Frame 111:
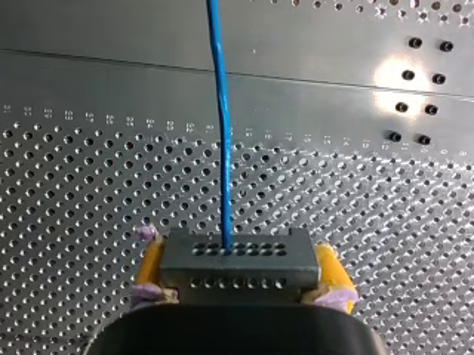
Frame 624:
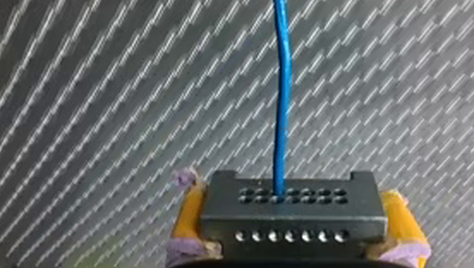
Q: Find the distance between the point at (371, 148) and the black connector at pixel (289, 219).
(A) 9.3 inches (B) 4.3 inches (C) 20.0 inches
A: A
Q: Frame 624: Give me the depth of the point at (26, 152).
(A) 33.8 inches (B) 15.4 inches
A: B
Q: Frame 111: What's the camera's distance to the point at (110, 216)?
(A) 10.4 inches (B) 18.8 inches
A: B
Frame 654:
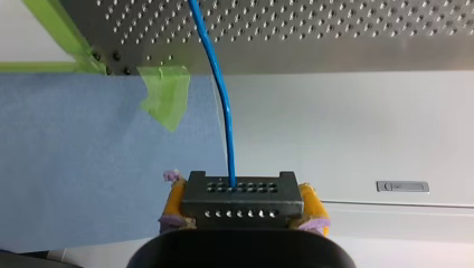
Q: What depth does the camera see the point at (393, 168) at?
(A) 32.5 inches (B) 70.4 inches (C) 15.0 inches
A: A
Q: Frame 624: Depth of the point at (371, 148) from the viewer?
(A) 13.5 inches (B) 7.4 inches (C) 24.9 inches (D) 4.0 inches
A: A
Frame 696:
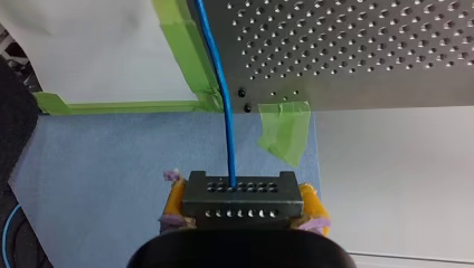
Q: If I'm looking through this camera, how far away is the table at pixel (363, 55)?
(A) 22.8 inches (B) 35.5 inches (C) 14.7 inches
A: C
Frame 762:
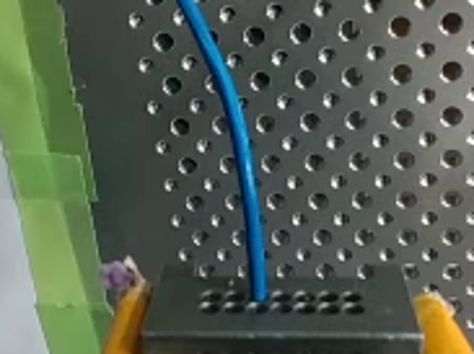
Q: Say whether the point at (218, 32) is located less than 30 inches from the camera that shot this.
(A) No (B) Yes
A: B
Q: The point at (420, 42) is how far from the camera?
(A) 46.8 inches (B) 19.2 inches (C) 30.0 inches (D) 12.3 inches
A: D
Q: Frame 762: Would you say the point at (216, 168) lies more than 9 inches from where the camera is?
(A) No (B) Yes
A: B
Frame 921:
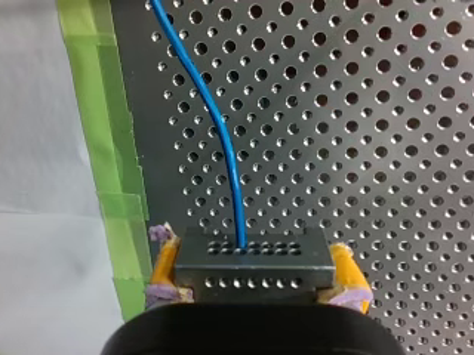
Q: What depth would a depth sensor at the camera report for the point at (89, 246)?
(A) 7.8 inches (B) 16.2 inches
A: B
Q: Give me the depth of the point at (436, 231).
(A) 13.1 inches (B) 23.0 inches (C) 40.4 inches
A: A
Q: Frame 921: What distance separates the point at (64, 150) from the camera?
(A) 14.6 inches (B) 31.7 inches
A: A
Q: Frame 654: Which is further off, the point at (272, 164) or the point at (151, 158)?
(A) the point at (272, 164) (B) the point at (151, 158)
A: A
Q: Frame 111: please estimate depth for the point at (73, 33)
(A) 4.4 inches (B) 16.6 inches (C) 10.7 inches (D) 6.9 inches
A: B
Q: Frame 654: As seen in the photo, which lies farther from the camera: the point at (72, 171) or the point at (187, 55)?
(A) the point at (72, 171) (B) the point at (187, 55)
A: A
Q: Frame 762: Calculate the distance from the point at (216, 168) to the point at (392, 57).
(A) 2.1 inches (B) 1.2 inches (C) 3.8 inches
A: C
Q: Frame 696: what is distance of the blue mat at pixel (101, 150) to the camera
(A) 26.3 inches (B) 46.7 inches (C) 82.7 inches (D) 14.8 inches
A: A
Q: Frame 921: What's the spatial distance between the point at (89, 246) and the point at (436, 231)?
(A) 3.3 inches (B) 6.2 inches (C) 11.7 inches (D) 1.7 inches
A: C
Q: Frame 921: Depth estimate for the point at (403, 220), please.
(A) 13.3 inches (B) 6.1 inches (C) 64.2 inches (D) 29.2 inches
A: A
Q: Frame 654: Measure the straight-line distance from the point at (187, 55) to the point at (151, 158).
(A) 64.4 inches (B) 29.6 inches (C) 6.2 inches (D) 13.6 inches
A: D
